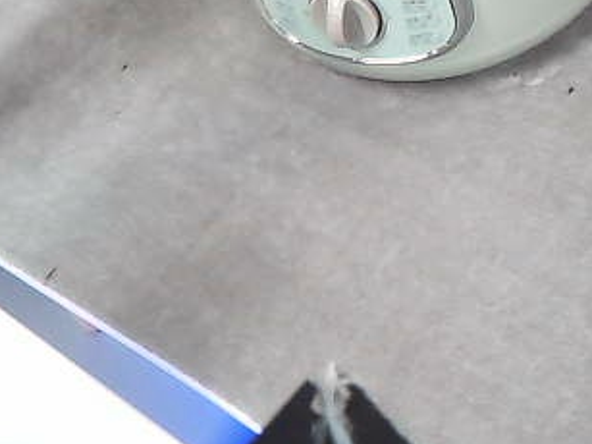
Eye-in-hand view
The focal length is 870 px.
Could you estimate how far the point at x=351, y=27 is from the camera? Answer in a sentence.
The distance from the camera to the point at x=351, y=27 comes out to 448 millimeters.
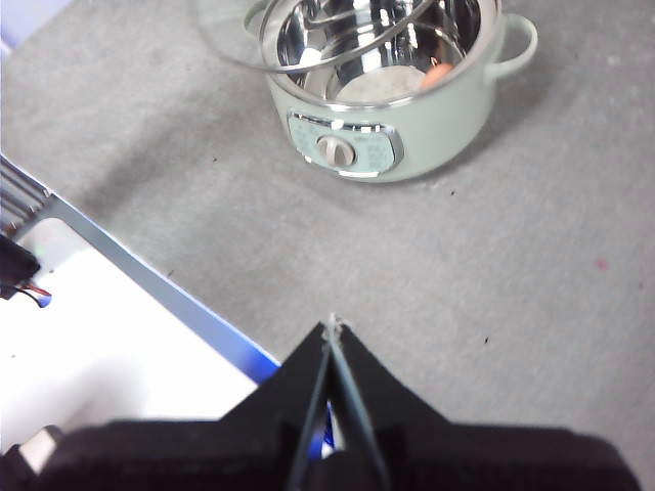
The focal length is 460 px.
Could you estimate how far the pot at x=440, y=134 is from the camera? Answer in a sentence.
The distance from the camera to the pot at x=440, y=134 comes out to 442 millimeters.
